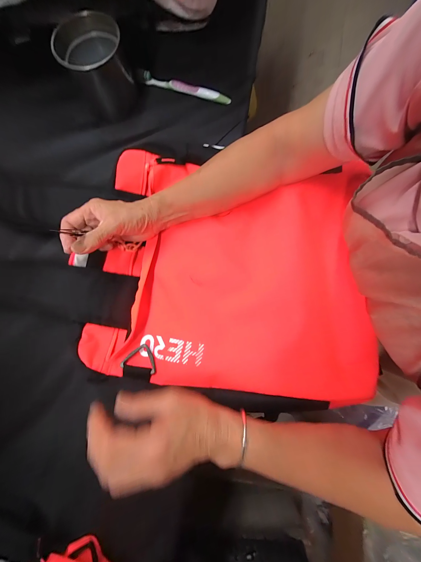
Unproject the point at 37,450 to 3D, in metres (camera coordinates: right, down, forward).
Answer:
(-0.258, 0.253, 0.317)

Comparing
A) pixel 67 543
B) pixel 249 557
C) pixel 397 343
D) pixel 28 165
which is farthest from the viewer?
pixel 249 557

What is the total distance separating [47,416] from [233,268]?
36.5 cm

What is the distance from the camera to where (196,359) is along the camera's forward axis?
0.30m

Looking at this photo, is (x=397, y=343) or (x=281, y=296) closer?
(x=397, y=343)

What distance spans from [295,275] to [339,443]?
0.21m

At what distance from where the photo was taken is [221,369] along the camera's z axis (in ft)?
0.97

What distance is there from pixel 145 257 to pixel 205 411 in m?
0.24

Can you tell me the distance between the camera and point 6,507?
29.9cm

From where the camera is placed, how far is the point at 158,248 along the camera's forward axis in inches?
13.53

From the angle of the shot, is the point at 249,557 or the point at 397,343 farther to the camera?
the point at 249,557

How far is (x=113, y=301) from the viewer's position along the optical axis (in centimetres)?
32.0

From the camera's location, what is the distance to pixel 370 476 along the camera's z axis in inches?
8.40

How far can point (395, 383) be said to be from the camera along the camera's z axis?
1.172 ft

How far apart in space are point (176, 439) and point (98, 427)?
76 mm

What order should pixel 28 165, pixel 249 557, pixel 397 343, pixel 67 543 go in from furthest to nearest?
1. pixel 249 557
2. pixel 28 165
3. pixel 67 543
4. pixel 397 343

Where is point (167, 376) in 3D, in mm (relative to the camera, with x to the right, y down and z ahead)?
(-60, 133, 296)

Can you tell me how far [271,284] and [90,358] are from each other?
279 mm

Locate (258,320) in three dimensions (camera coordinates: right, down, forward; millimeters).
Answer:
(73, 59, 321)

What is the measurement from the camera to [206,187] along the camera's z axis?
313 mm

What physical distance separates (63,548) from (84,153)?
0.60 meters

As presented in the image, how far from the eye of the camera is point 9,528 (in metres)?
0.28
